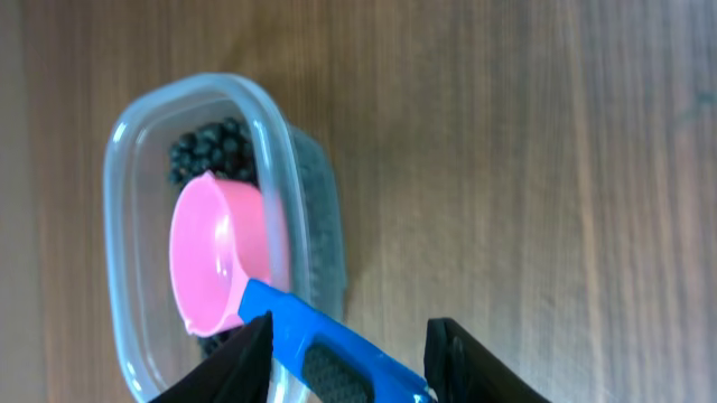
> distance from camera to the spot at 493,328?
approximately 169 millimetres
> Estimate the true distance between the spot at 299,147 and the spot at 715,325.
approximately 180 millimetres
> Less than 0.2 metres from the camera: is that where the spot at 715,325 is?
yes
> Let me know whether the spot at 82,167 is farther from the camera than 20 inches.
no
